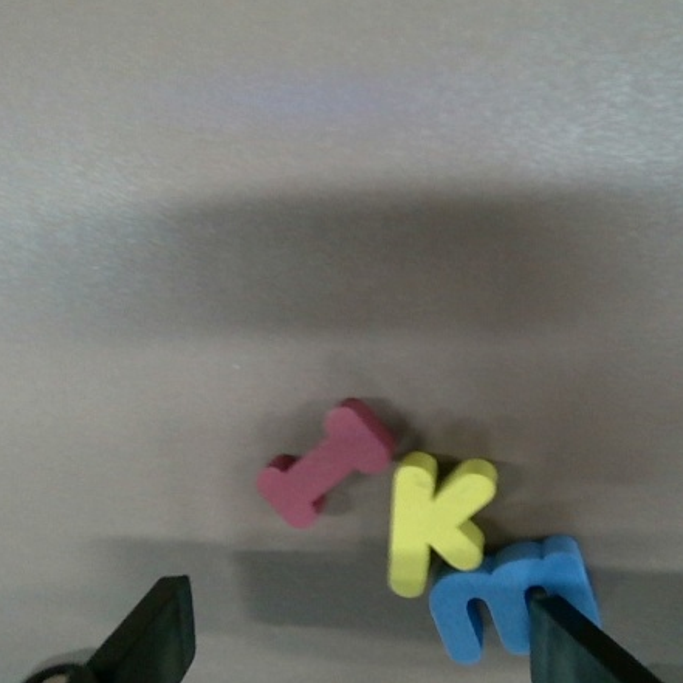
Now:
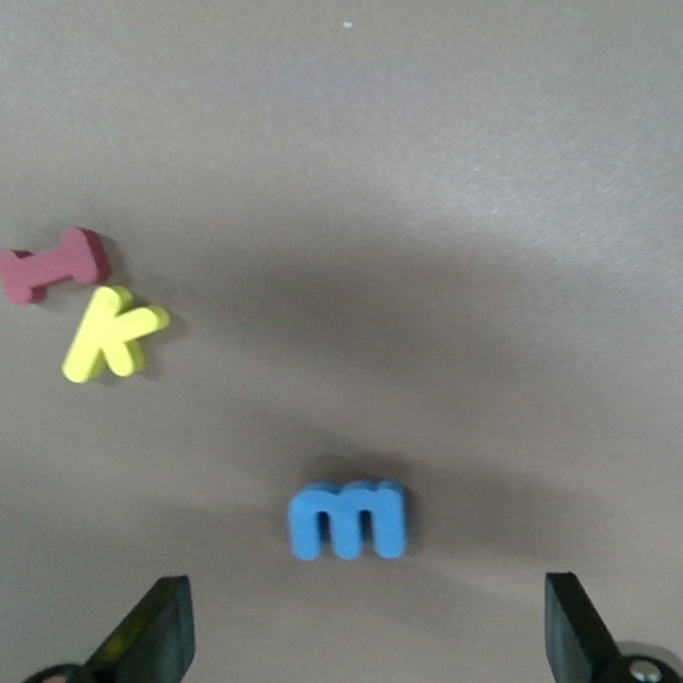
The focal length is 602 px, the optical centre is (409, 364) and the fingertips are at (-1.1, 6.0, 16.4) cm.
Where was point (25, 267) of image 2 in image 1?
[295, 479]
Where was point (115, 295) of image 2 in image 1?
[421, 471]
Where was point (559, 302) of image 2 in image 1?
out of view
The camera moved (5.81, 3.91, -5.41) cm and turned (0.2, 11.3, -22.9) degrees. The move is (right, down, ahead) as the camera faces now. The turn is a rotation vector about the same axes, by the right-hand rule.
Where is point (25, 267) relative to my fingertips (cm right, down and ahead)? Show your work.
Same point in image 1: (295, 479)
Lens distortion: small
Without the rotation = (295, 479) rotated by (-0.2, -11.3, 22.9) degrees = (129, 407)
Parallax in y = 407 - 267 = 140 px
Pixels from centre = 407 - 364 = 43 px
Depth = (focal length * move down - pixels from centre * move ahead) / parallax = (602 * 3.91 - 43 * (-5.41)) / 140 = (2353.82 - (-232.63)) / 140 = 2586.45 / 140 = 18.5 cm
Right of the camera ~ -12.0 cm
Down from the camera ~ -3.0 cm
Offset = (right, down, depth) - fingertips = (-12.0, -3.0, 18.5) - (-1.1, 6.0, 16.4) = (-10.9, -9.0, 2.1) cm
Would the fingertips close on that exact spot? no
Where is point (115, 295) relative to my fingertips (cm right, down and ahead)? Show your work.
Same point in image 1: (421, 471)
Lens distortion: small
Without the rotation = (421, 471) rotated by (-0.2, -11.3, 22.9) degrees = (260, 448)
Parallax in y = 448 - 295 = 153 px
Pixels from centre = 448 - 364 = 84 px
Depth = (focal length * move down - pixels from centre * move ahead) / parallax = (602 * 3.91 - 84 * (-5.41)) / 153 = (2353.82 - (-454.44)) / 153 = 2808.26 / 153 = 18.4 cm
Right of the camera = (x - centre x) * depth / focal length = (115 - 409) * 18.4 / 602 = -9.0 cm
Down from the camera = (y - centre y) * depth / focal length = (295 - 364) * 18.4 / 602 = -2.1 cm
Offset = (right, down, depth) - fingertips = (-9.0, -2.1, 18.4) - (-1.1, 6.0, 16.4) = (-7.9, -8.1, 2.0) cm
Would the fingertips close on that exact spot? no
